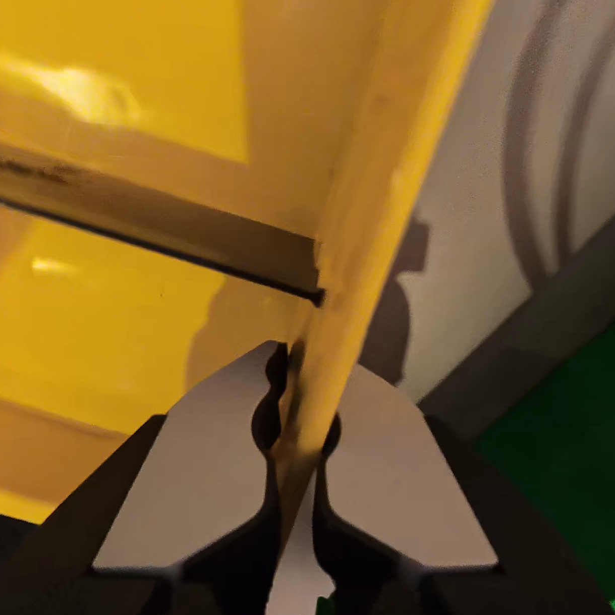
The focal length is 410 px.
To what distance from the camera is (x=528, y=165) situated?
6.26 inches

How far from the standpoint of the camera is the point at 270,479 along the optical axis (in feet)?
0.245

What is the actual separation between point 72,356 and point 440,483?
0.607 ft

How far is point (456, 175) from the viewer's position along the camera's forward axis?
0.532 ft

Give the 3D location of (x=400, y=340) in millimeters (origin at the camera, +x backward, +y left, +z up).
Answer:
(-183, -42, -17)

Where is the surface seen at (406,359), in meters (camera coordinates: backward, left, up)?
(-0.185, -0.045, -0.026)

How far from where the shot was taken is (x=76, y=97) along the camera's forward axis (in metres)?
0.164

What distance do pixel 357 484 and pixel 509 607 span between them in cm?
3.0

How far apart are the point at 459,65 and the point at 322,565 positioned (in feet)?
0.290

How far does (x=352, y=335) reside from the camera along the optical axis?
0.262 ft

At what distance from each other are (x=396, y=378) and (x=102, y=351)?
14.1cm

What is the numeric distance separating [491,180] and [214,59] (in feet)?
0.351

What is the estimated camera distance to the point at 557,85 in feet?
0.497

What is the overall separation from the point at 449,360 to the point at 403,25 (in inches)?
4.89

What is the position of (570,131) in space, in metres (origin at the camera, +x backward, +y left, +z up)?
(-0.155, -0.091, 0.058)

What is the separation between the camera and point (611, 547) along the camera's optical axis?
0.331 feet

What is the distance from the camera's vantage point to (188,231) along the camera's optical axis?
0.429ft

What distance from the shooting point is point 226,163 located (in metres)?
0.163
